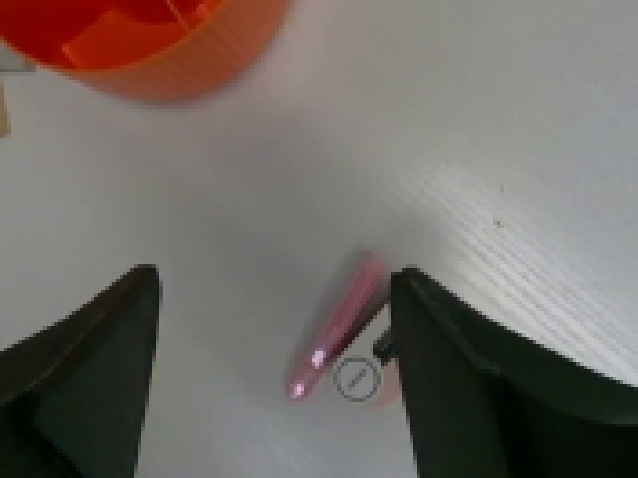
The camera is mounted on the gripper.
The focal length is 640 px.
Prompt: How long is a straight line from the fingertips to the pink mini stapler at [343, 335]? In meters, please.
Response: Something like 0.173 m.

